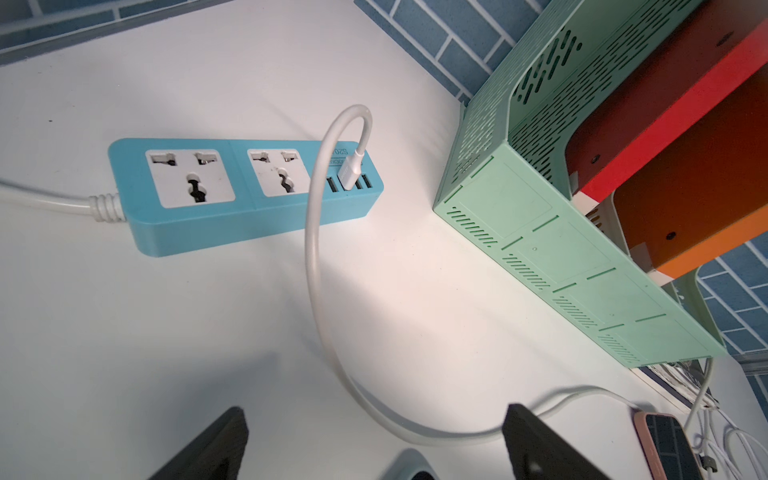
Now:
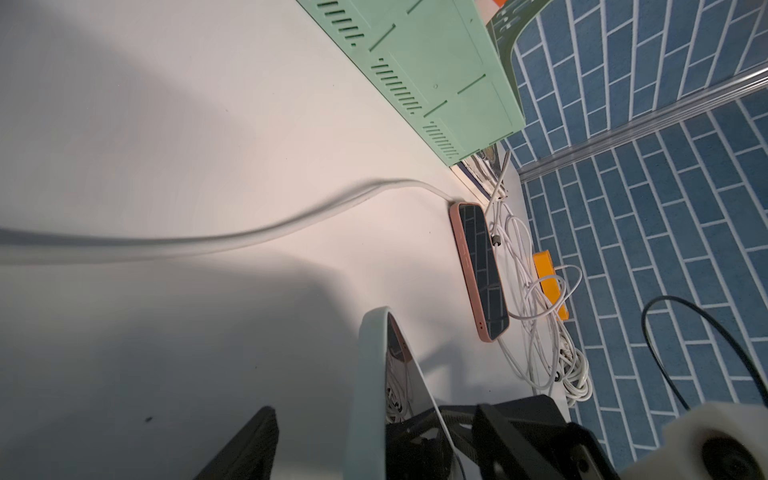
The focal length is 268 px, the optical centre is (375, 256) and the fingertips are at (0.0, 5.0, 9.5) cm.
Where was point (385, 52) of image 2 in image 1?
[566, 293]
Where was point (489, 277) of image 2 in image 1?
out of view
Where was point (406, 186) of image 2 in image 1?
[587, 394]
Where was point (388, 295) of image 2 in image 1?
out of view
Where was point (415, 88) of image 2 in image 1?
[591, 313]
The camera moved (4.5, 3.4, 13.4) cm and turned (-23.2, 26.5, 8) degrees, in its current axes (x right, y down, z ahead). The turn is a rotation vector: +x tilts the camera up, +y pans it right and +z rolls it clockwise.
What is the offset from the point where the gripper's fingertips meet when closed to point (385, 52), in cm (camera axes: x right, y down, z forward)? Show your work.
Match in image 1: (566, 293)
Lens distortion: small, but non-square pixels can throw off triangulation
Estimated depth ≈ 20.6 cm
Right of the camera ≈ 0.8 cm
Down from the camera ≈ -14.7 cm
Offset = (right, down, depth) - fingertips = (0.8, -14.7, 20.6) - (0.0, 5.0, 9.5) = (0.8, -19.7, 11.1) cm
If I closed now, would that point be between the fingertips? no
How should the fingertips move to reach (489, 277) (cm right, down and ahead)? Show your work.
Match in image 1: out of view, so can't triangulate
Estimated depth ≈ 30.6 cm
Right of the camera ≈ 12.9 cm
Down from the camera ≈ 2.2 cm
Offset = (right, down, depth) - fingertips = (12.9, 2.2, 30.6) - (0.0, 5.0, 9.5) = (12.9, -2.8, 21.1) cm
If I closed now, would that point be between the fingertips? no
